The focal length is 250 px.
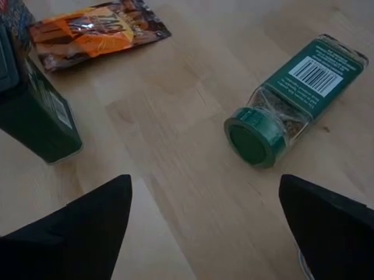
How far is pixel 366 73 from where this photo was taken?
0.762ft

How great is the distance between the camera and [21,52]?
0.15 metres

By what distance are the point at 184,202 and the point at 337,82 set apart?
5.32 inches

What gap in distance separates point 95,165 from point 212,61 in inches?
5.62

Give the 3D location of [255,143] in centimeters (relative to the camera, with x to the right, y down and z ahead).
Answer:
(4.5, 0.2, 16.8)

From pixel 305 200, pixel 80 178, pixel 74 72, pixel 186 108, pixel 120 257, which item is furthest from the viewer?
pixel 74 72

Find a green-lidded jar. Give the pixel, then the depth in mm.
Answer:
(297, 96), 170 mm

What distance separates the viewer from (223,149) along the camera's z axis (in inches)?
7.90

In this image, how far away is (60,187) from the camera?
0.618 ft

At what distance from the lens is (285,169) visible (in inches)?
7.57

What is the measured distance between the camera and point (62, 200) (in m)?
0.18

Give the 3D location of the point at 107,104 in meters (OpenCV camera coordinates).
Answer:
(-0.071, -0.031, 0.222)

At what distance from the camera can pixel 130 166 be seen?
19.5cm

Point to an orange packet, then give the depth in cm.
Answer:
[98,31], 24.1 cm

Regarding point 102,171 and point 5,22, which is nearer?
point 102,171

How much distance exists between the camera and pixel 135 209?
180 millimetres

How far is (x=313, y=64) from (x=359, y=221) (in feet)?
0.48

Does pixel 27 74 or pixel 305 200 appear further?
pixel 27 74

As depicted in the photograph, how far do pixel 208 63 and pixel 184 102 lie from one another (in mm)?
50
